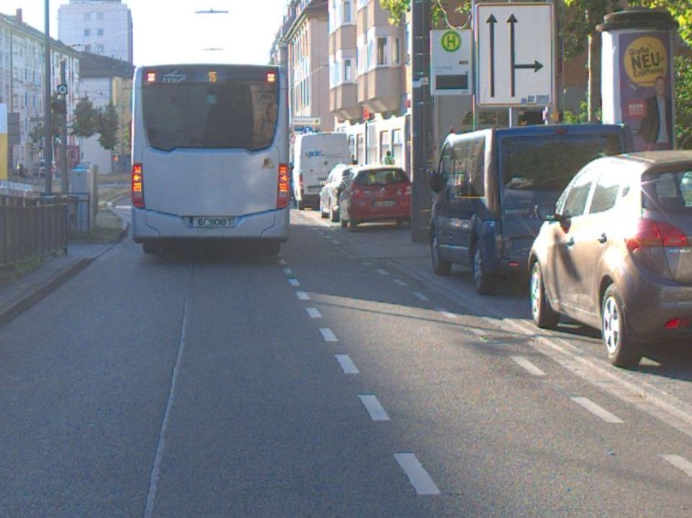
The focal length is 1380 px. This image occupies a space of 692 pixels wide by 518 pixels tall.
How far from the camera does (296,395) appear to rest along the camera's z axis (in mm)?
9476

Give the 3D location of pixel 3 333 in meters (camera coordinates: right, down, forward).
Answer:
(-3.17, 0.66, 12.74)

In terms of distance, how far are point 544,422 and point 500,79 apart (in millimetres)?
14333

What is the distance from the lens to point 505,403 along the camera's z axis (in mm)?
9306

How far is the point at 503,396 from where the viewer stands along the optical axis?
9499mm

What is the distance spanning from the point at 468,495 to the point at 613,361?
4.68 metres

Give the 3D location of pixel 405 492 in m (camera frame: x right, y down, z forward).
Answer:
(0.28, 1.06, 6.73)

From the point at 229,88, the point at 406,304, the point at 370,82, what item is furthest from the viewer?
the point at 370,82

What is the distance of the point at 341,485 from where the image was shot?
21.9ft

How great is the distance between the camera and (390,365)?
11.0m

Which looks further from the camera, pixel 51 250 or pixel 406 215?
pixel 406 215

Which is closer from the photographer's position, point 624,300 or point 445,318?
point 624,300

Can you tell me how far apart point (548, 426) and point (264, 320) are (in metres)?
6.03

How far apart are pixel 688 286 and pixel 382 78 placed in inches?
1852

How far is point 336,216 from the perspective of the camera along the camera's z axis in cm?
3829

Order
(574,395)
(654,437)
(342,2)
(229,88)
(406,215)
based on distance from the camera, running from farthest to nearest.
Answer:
1. (342,2)
2. (406,215)
3. (229,88)
4. (574,395)
5. (654,437)

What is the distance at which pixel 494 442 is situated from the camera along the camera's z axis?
26.1ft

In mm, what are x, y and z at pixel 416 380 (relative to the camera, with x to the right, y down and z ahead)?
(506, 841, 10238)

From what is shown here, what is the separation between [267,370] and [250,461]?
3.32 m

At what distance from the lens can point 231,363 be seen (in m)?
11.2

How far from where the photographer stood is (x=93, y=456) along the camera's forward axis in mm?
7335

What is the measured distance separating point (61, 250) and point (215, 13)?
133ft

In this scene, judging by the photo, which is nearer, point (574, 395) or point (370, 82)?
point (574, 395)
